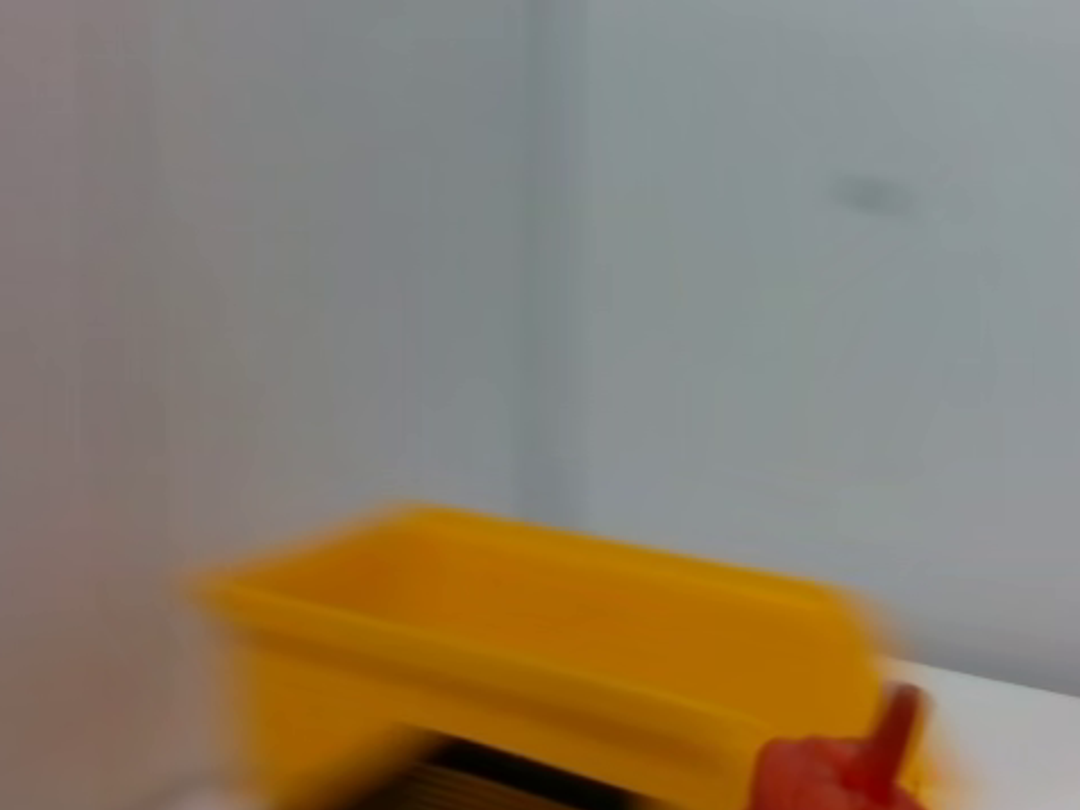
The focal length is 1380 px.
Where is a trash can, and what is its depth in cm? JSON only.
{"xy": [547, 636], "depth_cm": 53.3}
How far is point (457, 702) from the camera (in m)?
0.410
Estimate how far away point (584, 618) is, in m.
0.526
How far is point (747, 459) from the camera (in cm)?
83.5
